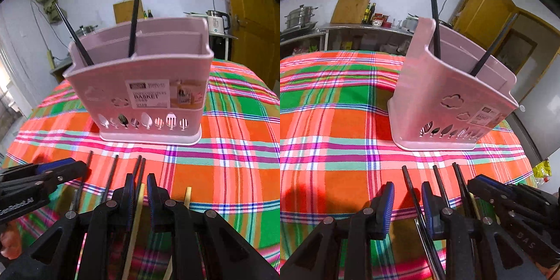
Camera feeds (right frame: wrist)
Comparing how far pixel (388, 80) and pixel (458, 208) are from the camera, the nearer is pixel (458, 208).
In the real scene, pixel (388, 80) and pixel (420, 140) are separated by 137 millimeters, point to point.
Looking at pixel (358, 97) and pixel (332, 68), the one further back is pixel (332, 68).
Seen from the camera, pixel (350, 187) lies at a depth of 108 millimeters.
Between pixel (441, 43) and pixel (420, 140), the object deeper in the scene is pixel (420, 140).
